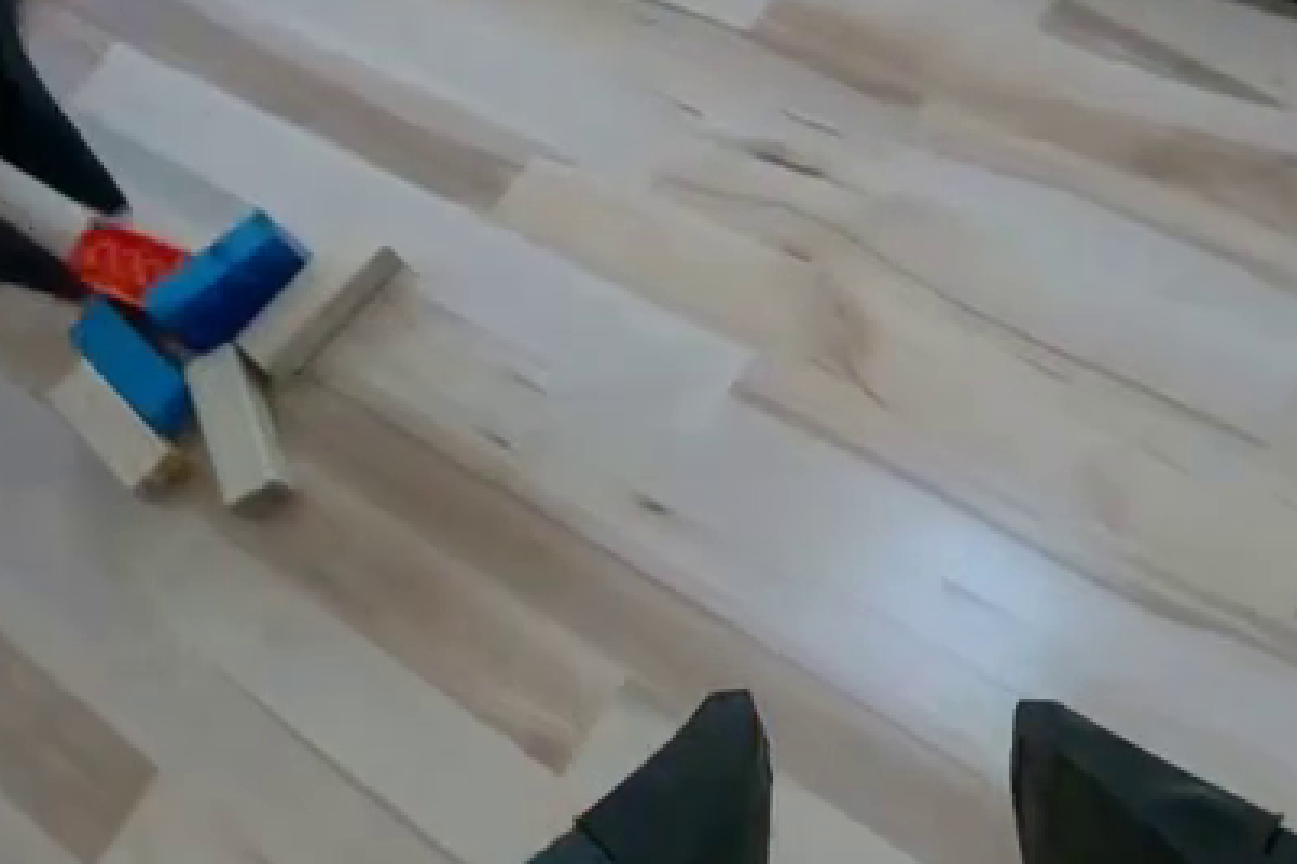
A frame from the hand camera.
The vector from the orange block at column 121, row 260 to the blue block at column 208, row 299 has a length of seven centimetres.
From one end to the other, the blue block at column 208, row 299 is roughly six centimetres.
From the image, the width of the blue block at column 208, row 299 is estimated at three centimetres.
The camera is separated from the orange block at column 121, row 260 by forty-eight centimetres.
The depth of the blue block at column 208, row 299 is forty-five centimetres.
